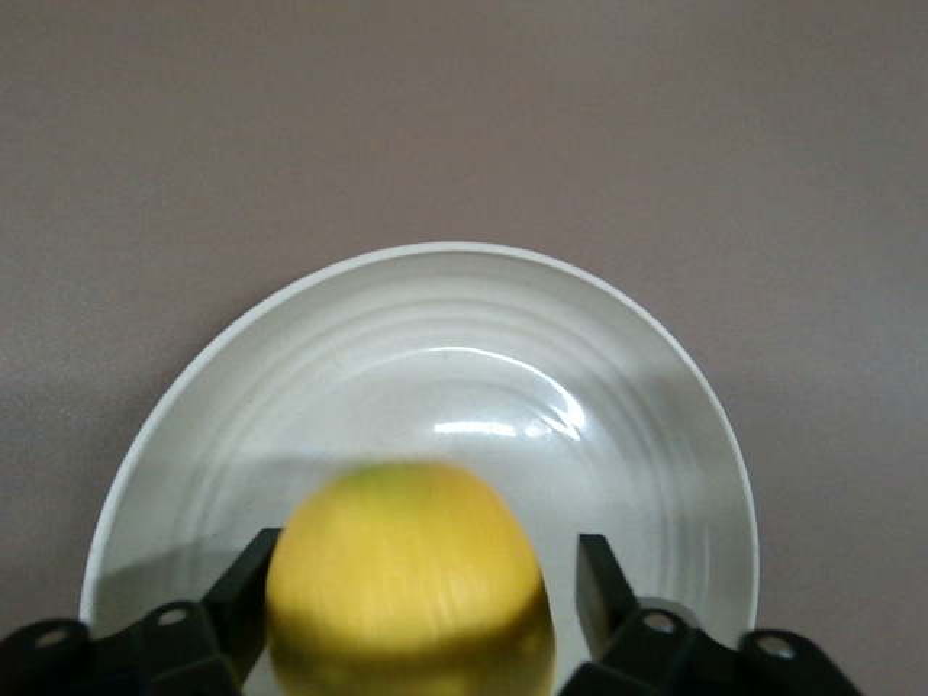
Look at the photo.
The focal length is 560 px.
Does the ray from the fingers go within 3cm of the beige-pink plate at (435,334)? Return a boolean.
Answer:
false
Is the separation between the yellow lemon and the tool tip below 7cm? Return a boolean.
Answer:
true
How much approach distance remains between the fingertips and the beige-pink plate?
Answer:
about 1.7cm
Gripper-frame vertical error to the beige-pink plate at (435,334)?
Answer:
6.7cm up
